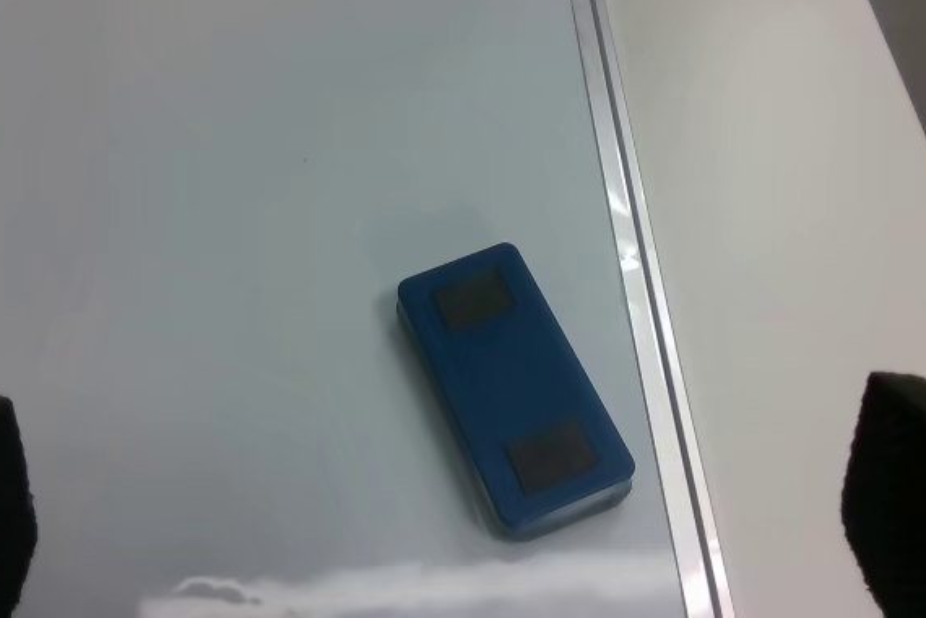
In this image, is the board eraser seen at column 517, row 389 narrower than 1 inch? nope
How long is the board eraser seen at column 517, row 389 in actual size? Somewhere around 4.4 inches.
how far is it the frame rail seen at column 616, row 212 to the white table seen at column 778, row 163 My estimate is 3.4 inches.
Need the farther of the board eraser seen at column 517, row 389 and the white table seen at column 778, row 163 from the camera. My answer is the white table.
